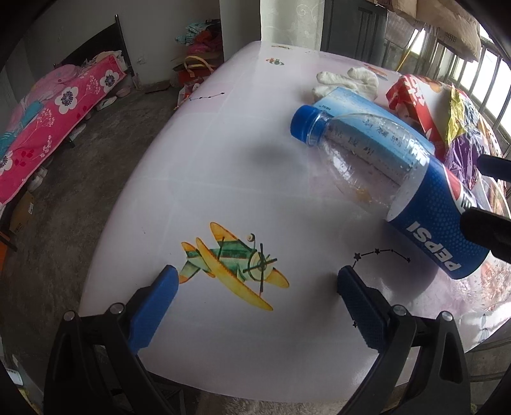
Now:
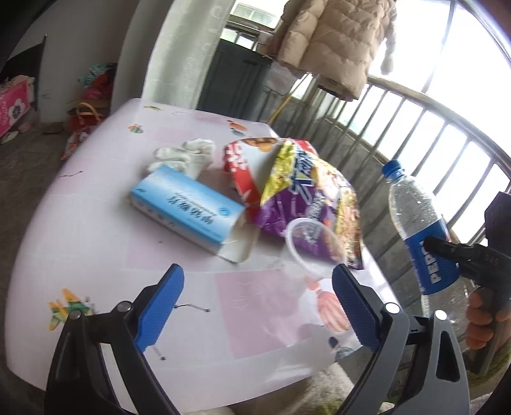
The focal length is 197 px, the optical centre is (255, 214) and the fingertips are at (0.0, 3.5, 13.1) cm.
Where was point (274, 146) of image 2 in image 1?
[441, 88]
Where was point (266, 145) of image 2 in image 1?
[435, 86]
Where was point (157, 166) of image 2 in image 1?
[326, 89]
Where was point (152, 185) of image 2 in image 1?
[336, 105]
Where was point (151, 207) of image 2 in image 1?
[342, 128]
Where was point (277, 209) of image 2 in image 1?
[458, 155]
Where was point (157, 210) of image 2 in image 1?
[352, 131]
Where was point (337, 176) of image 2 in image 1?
[491, 135]
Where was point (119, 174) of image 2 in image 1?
[273, 98]
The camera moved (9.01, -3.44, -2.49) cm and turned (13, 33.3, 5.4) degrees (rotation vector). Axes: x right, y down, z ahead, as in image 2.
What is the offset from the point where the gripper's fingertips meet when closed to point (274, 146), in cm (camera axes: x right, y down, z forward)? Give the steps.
Match in image 1: (441, 88)
Lens distortion: too large to triangulate
Estimated depth ≈ 31.3 cm
Right of the camera ≈ 3.2 cm
Down from the camera ≈ -11.5 cm
From the fingertips = (right, down, depth) - fingertips = (3.2, -11.5, 31.3) - (0.0, 3.5, 13.1) = (3.2, -15.0, 18.2) cm
Between the fingers? no
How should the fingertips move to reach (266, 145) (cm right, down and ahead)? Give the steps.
Match in image 1: (435, 86)
Lens distortion: too large to triangulate
Estimated depth ≈ 30.9 cm
Right of the camera ≈ 1.8 cm
Down from the camera ≈ -11.3 cm
From the fingertips = (right, down, depth) - fingertips = (1.8, -11.3, 30.9) - (0.0, 3.5, 13.1) = (1.8, -14.8, 17.8) cm
Between the fingers? no
